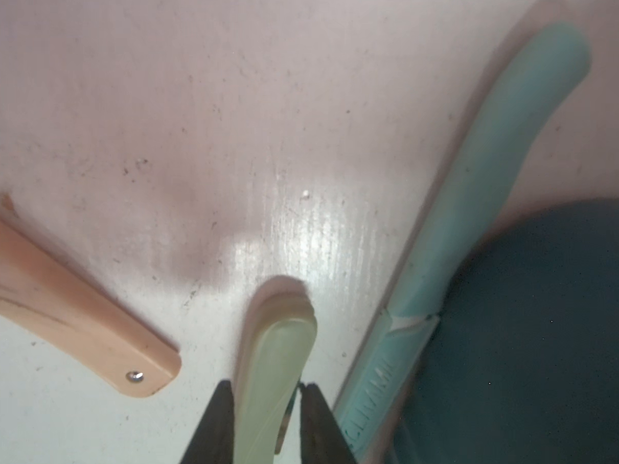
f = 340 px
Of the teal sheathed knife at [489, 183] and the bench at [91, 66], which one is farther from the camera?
teal sheathed knife
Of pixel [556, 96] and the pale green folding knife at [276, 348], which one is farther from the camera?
pale green folding knife at [276, 348]
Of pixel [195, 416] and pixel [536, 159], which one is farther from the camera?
pixel [195, 416]
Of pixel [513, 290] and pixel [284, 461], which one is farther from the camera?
pixel [284, 461]
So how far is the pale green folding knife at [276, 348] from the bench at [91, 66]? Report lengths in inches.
3.8
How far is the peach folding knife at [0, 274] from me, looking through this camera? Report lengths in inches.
3.6
